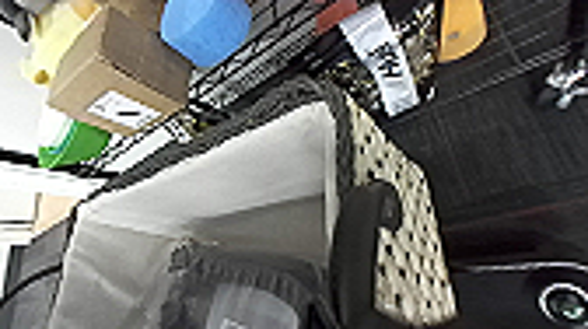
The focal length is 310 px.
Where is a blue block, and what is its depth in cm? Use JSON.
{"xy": [204, 26], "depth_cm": 38.2}
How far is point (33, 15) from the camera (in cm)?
66.5
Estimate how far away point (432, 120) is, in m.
0.724
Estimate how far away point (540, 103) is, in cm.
60.1
